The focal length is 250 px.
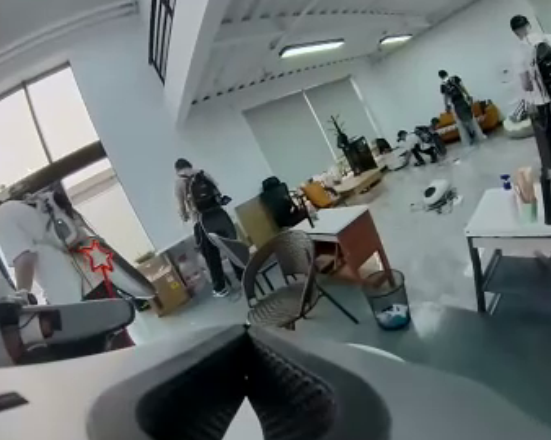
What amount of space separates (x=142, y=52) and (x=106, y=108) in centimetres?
124.9

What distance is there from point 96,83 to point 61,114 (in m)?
0.852

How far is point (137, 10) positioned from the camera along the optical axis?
3257mm

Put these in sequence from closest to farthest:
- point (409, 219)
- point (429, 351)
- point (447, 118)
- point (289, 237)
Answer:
point (429, 351) → point (289, 237) → point (409, 219) → point (447, 118)

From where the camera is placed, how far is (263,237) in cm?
426.6

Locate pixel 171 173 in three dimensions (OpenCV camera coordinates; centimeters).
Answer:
(-170.7, -76.3, 379.6)

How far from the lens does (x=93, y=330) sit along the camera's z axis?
6.97 inches

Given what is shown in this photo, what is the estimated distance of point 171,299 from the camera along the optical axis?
3056 mm

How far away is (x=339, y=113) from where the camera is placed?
17.679 ft

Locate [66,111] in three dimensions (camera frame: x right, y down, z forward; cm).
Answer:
(-361.9, -186.2, 317.3)

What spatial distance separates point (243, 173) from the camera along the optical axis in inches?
169.81

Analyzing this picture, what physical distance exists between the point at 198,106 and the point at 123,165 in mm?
1659

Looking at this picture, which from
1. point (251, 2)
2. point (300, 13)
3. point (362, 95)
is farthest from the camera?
point (362, 95)

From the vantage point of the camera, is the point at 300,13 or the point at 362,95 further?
the point at 362,95

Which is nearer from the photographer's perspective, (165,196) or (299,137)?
(165,196)

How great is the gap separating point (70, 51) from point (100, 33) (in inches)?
25.03

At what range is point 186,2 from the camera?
1.614 m

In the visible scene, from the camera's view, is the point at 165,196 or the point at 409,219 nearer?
the point at 409,219

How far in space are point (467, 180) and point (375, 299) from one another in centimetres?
301.2

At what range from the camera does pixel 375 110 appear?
545.1cm

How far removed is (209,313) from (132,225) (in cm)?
216.6

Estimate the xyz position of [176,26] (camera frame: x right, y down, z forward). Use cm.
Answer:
(-98.7, -198.8, 198.5)

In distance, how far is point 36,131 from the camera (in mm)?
2932
